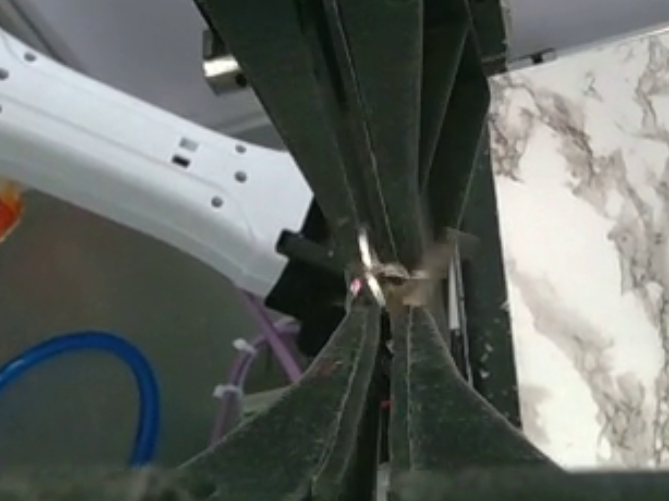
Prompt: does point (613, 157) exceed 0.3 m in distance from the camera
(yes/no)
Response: yes

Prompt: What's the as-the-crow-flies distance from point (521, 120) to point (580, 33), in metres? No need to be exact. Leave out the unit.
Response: 0.12

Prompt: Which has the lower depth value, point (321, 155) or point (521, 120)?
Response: point (321, 155)

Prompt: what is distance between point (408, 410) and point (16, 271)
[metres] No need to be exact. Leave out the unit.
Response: 0.70

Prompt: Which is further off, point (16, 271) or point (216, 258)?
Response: point (16, 271)

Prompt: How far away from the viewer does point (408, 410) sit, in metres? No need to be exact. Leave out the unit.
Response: 0.09

